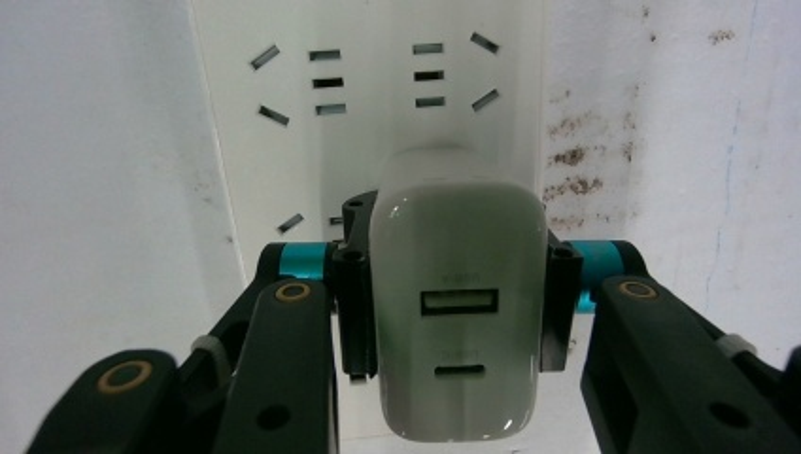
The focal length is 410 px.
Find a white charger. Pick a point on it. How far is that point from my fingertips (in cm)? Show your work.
Where the fingertips would meet: pixel (432, 250), depth ≈ 11.2 cm
White charger: pixel (458, 222), depth ≈ 6.9 cm
Ahead = object depth - fingertip depth = 6.9 - 11.2 = -4.3 cm
Right of the fingertips ≈ 0.1 cm
Down from the fingertips ≈ -0.7 cm
Distance = sqrt(ahead^2 + right^2 + down^2) = sqrt((-4.3)^2 + 0.1^2 + (-0.7)^2) = 4.4 cm
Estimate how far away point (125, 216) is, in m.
0.135
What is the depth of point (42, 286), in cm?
14.0
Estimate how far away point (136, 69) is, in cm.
12.2
